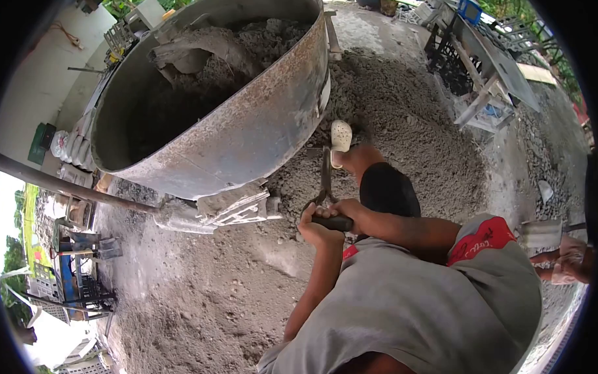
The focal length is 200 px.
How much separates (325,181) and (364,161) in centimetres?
13.9

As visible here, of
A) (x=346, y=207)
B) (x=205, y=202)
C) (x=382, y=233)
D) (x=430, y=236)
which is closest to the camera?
(x=430, y=236)

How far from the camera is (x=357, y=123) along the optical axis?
1.129m

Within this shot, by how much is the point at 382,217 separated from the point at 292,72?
1.496ft

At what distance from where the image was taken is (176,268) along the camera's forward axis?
1369mm

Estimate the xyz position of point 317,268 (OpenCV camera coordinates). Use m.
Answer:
(0.038, 0.165, 0.385)

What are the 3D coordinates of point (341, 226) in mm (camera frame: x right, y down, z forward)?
(92, 84, 419)

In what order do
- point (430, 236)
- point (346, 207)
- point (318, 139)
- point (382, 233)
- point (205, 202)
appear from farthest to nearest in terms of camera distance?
point (318, 139)
point (205, 202)
point (346, 207)
point (382, 233)
point (430, 236)

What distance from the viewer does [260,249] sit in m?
1.326

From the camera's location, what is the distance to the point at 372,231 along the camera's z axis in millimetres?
395

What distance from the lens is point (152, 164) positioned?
0.473 m

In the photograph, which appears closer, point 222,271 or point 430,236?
point 430,236

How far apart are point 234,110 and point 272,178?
804 millimetres

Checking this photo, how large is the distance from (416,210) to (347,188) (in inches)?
26.60

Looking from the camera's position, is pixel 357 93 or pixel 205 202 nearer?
pixel 205 202

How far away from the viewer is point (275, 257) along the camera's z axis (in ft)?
4.231

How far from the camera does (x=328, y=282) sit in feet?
1.246

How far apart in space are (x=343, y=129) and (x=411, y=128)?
380mm

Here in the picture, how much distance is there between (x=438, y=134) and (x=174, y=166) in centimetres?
131.0

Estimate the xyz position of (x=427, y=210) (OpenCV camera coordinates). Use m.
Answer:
(0.792, 0.131, 1.047)

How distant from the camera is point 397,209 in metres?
0.496

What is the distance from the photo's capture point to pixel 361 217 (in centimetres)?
41.4
